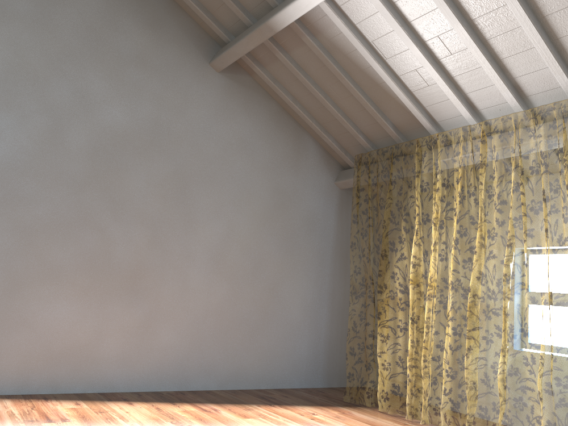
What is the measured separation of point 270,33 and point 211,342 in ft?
9.66

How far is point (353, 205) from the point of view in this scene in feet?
52.5

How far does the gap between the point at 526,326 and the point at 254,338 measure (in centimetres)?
742

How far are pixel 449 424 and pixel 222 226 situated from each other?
8935 mm

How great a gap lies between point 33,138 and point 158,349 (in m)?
2.14

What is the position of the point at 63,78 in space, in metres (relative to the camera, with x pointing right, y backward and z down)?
(-1.91, -4.37, -1.17)

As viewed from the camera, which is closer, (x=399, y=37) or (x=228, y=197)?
(x=399, y=37)

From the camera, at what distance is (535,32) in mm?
3475

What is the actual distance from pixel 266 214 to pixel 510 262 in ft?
52.2

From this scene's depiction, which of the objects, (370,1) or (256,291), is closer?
(370,1)

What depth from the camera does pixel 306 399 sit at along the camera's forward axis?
488 cm

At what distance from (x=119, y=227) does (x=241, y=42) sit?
6.67 ft

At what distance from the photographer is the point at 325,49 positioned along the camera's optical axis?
462 cm

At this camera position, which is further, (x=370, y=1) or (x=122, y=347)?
(x=122, y=347)

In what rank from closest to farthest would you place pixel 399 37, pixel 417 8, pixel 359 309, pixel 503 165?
pixel 417 8, pixel 399 37, pixel 503 165, pixel 359 309

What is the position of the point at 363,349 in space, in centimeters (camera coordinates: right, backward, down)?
(242, -1536, 417)

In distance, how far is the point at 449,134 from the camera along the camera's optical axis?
542 inches

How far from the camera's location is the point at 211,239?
504 cm

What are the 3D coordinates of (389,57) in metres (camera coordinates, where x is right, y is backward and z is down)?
(0.92, -4.35, -1.34)

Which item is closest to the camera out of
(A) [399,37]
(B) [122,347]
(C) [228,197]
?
(A) [399,37]

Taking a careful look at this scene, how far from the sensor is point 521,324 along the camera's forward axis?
38.6 ft

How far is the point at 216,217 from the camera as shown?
5.10 m

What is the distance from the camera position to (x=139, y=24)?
15.8ft
